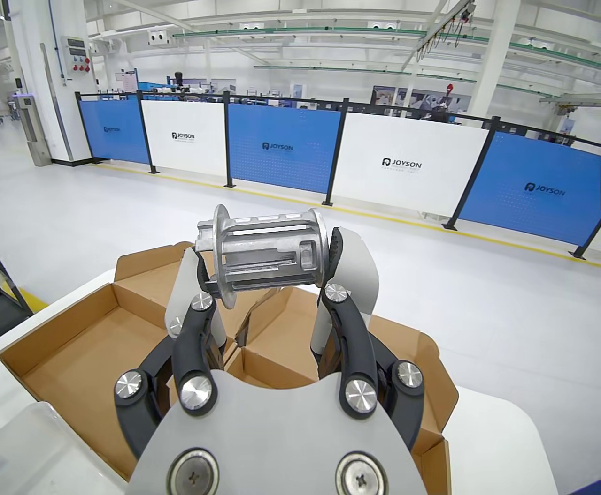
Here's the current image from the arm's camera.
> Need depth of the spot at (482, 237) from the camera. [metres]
Roughly 2.324 metres from the viewpoint.
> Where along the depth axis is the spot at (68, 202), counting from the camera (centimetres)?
It's roughly 239.7 centimetres from the lens.
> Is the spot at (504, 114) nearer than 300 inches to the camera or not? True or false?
true
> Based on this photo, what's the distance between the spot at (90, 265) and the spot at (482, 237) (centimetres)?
Estimated: 361.0 centimetres.
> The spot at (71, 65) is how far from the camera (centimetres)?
Looks like 306.2 centimetres.
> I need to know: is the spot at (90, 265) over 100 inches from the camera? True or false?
false
